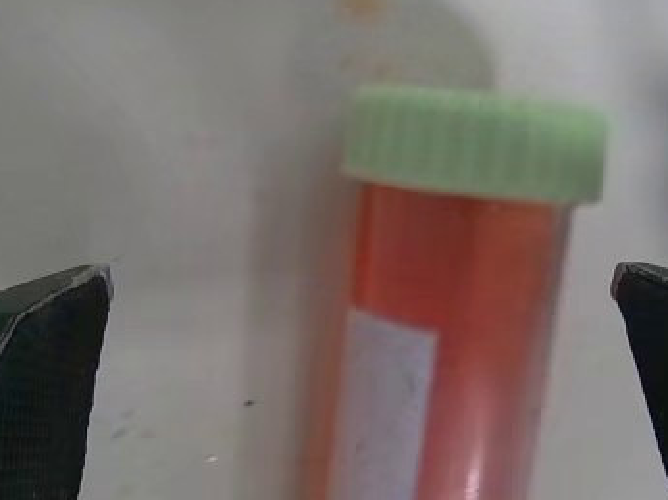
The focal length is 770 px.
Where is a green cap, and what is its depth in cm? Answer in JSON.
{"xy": [445, 141], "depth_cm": 9.9}
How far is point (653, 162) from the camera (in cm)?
12.6
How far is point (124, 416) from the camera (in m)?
0.112
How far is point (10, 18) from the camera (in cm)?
10.2
